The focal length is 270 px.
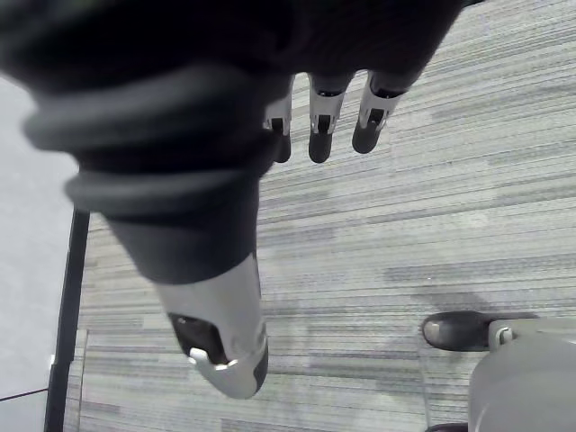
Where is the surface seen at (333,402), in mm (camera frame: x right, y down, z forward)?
(109, 361, 549)

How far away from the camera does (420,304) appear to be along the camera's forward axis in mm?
539

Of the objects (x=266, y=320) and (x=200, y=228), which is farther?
(x=266, y=320)

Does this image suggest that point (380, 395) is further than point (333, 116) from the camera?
Yes

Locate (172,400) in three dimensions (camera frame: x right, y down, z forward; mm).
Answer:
(-271, 440, 677)

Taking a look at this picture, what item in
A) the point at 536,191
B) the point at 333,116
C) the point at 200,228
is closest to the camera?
the point at 200,228

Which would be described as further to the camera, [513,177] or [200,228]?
[513,177]

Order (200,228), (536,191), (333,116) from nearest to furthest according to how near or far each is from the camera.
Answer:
(200,228)
(333,116)
(536,191)

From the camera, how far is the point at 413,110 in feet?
2.114

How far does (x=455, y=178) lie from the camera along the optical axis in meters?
0.573

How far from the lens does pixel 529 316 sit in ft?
1.557

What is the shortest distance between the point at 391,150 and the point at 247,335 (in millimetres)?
659

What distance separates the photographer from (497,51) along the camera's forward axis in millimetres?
610

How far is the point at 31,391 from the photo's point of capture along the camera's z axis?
75.8cm

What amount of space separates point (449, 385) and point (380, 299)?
0.187m

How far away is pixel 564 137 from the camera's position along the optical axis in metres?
0.521

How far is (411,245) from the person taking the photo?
570 millimetres

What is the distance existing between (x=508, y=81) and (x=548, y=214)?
308 millimetres

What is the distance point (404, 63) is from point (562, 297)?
633 millimetres

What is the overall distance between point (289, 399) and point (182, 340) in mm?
616

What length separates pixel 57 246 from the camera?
0.877 m

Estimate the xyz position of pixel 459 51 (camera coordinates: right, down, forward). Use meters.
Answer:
(0.431, -0.419, 0.643)

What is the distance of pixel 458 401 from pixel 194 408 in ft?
1.863
